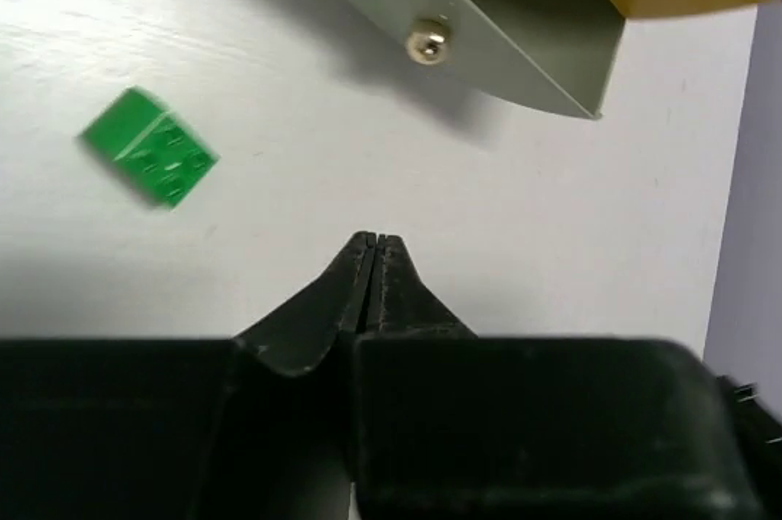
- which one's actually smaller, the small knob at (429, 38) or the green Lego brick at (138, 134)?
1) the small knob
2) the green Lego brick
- 1
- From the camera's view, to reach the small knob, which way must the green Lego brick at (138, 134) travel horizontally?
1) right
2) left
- 1
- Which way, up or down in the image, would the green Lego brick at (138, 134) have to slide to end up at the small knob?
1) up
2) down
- 1
